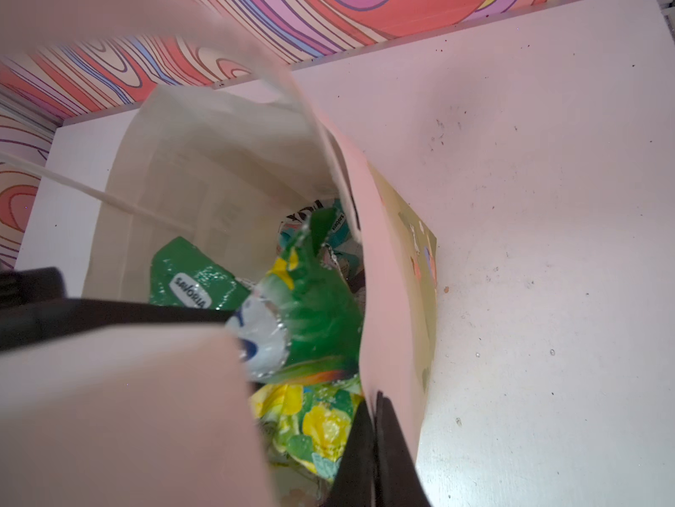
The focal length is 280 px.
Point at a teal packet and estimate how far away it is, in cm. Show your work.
Position in the image: (190, 282)
Endpoints: (150, 269), (233, 275)
Size in pixels = √((233 − 150)² + (275 − 269)²) = 83 px
Actual size ≈ 5.0 cm
Distance = focal length × actual size / size in pixels = 280 × 5.0 / 83 = 16.9 cm
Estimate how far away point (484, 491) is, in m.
0.29
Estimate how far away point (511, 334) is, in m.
0.32
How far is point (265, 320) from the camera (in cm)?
9.7
